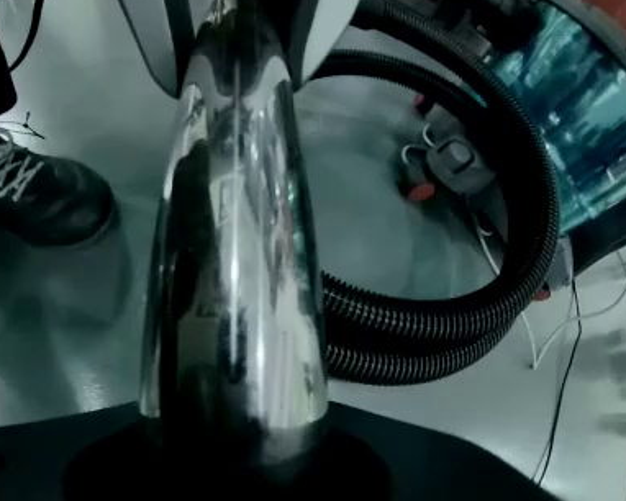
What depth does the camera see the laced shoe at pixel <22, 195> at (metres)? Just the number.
0.119
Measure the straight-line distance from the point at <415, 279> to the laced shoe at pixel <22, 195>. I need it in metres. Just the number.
0.433
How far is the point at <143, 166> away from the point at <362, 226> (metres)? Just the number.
0.274
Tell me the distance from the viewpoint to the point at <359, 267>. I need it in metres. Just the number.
0.289
